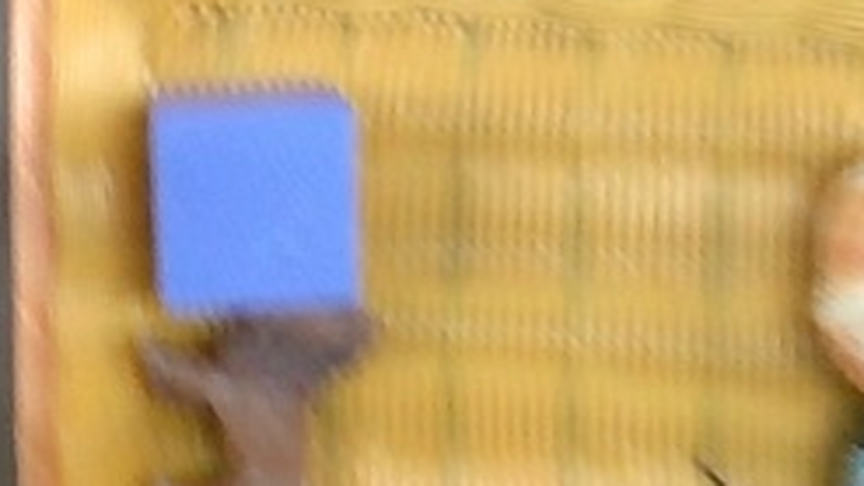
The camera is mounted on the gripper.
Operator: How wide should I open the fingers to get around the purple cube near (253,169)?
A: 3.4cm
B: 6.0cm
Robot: B
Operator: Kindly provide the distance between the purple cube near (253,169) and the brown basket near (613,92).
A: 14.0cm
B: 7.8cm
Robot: A
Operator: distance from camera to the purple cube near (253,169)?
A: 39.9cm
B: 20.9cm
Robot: A
